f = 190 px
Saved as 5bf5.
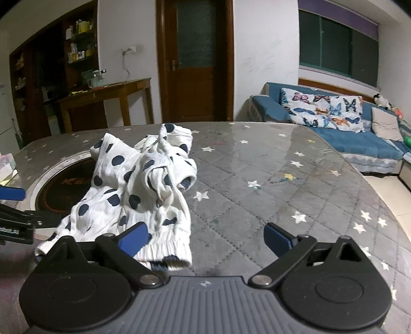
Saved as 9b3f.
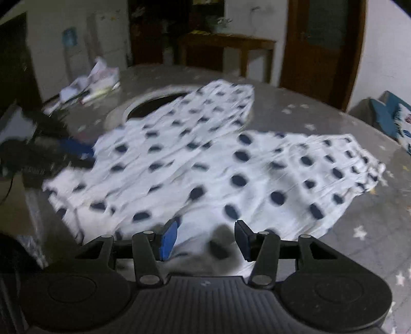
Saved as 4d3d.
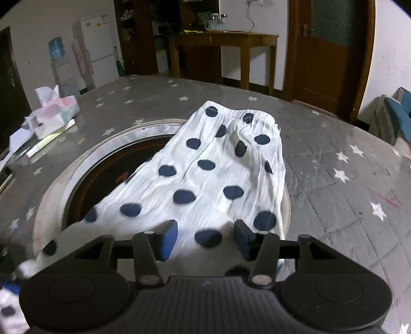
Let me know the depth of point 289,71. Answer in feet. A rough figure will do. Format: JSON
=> {"result_ft": 5}
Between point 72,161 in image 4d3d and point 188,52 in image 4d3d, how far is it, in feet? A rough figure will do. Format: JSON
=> {"result_ft": 9}
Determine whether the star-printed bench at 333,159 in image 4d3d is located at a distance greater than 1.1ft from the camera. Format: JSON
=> {"result": false}
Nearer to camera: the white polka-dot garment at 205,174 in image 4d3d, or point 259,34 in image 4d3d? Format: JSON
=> {"result": "white polka-dot garment at 205,174 in image 4d3d"}
